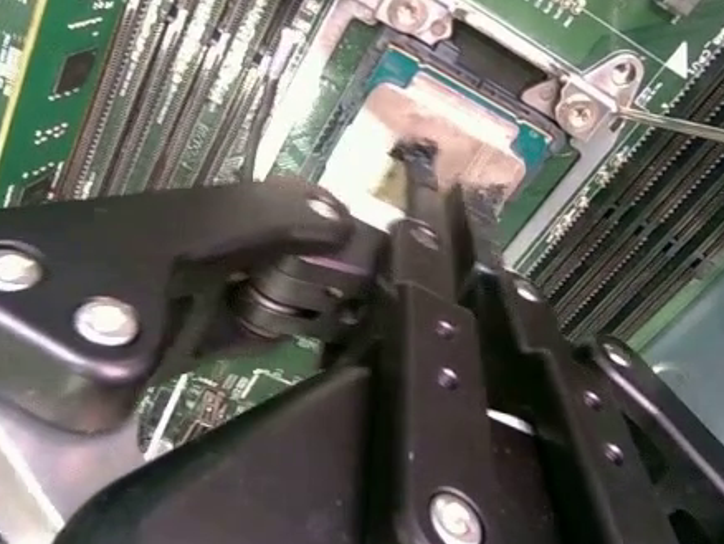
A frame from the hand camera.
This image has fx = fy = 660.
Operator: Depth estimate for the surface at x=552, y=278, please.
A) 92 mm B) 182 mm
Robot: B
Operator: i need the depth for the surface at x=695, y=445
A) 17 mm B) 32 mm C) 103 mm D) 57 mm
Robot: C
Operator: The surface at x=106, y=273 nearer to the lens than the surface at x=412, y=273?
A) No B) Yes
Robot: B
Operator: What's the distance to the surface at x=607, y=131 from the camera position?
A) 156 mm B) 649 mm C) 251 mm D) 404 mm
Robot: A
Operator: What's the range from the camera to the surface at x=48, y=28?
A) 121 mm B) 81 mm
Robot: A
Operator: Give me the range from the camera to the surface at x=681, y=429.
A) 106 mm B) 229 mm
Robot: A
